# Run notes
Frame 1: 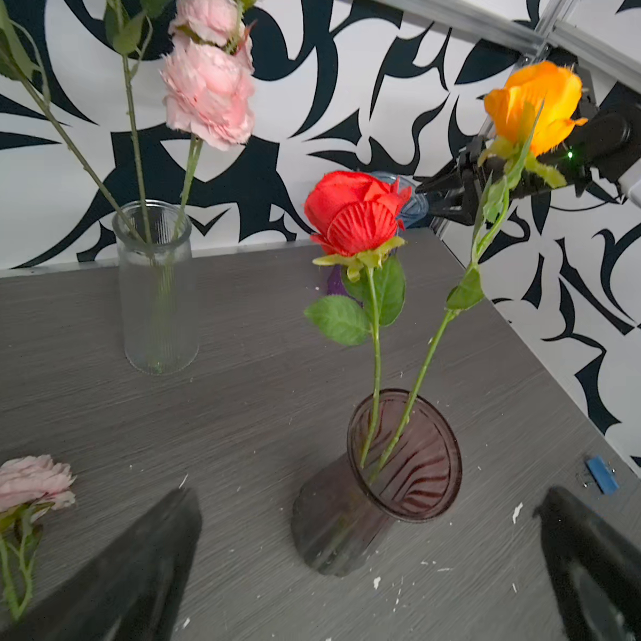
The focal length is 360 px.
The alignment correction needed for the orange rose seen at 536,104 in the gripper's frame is 133 millimetres right and 94 millimetres up.
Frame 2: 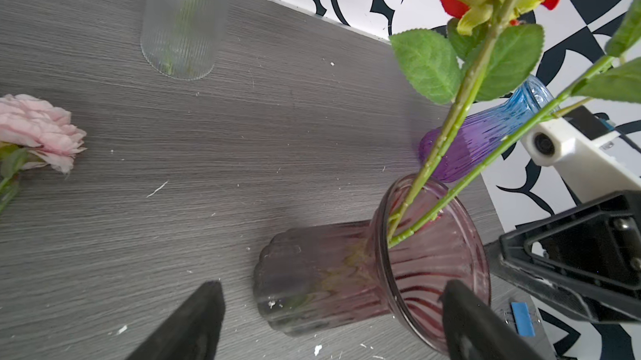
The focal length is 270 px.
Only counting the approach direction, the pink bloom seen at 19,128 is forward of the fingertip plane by 131 millimetres.
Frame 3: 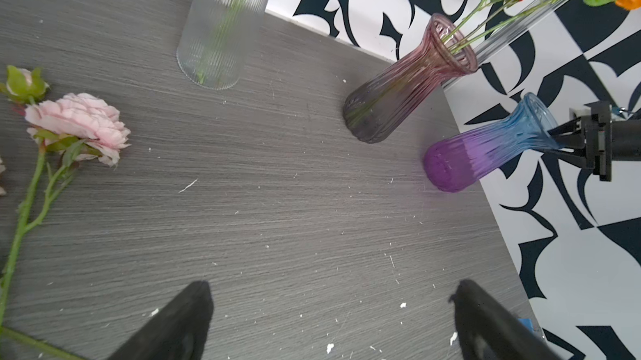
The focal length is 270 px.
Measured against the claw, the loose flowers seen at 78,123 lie left.
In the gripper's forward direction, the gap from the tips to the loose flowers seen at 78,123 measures 156 millimetres.
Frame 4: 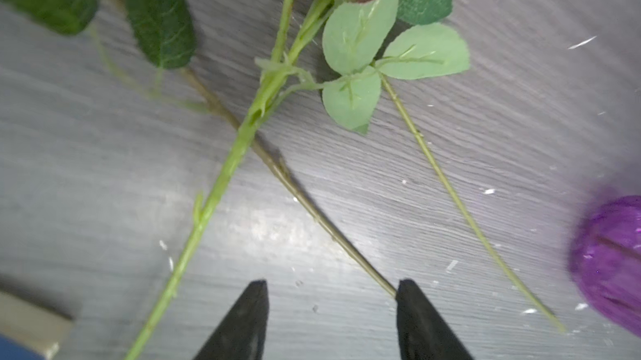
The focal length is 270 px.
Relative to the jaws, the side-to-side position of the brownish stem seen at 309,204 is 9 millimetres left.
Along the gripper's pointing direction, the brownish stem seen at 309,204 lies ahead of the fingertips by 62 millimetres.
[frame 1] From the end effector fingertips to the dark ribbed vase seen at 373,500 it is 174 millimetres.
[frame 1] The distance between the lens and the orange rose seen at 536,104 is 273 millimetres.
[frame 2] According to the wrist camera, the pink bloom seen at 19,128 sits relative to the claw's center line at 3 millimetres up.
